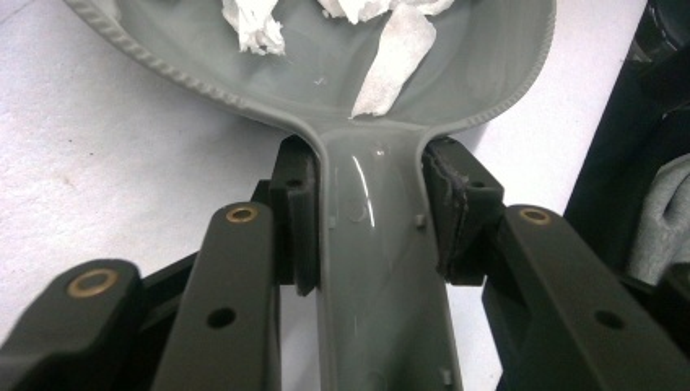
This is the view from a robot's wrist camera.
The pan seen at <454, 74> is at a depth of 5 in.
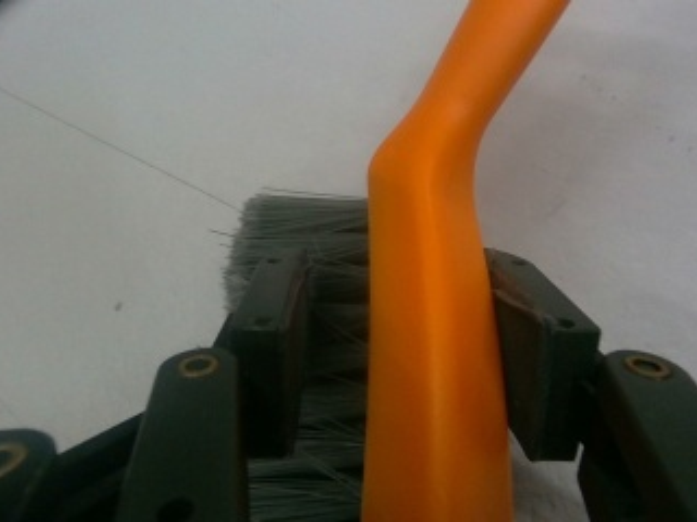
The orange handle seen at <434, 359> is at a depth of 3 in.
